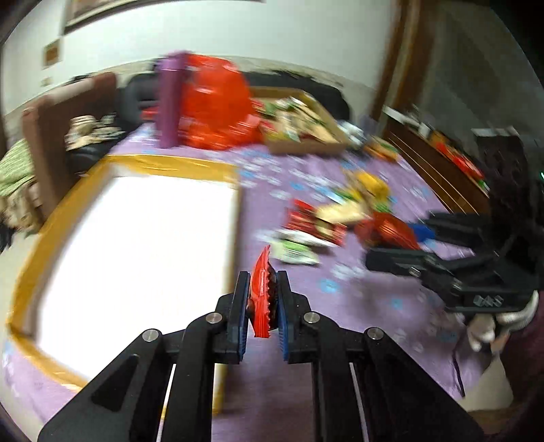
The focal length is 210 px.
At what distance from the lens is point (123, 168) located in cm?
28.7

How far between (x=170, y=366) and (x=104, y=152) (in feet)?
4.29

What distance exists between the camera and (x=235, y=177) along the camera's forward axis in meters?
0.31

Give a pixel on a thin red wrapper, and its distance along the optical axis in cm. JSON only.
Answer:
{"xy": [259, 295], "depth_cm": 9.8}

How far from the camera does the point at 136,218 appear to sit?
0.819 ft

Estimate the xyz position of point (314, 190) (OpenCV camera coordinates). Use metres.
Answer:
(0.096, -0.059, 0.371)

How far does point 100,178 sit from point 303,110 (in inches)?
20.74

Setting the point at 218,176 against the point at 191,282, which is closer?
the point at 191,282

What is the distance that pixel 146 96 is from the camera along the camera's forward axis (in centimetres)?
115.2

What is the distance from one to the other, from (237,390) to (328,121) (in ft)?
1.98

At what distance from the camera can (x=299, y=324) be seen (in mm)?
77

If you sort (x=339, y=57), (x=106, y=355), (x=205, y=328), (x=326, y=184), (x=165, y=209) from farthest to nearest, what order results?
1. (x=339, y=57)
2. (x=326, y=184)
3. (x=165, y=209)
4. (x=106, y=355)
5. (x=205, y=328)

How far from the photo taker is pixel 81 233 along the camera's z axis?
20.8 cm

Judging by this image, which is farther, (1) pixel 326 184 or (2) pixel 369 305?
(1) pixel 326 184

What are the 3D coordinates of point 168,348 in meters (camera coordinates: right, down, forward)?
(-0.036, 0.047, 0.063)

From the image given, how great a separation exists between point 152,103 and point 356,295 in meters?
1.64

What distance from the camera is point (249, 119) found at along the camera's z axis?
1.410 ft

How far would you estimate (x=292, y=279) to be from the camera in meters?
0.23
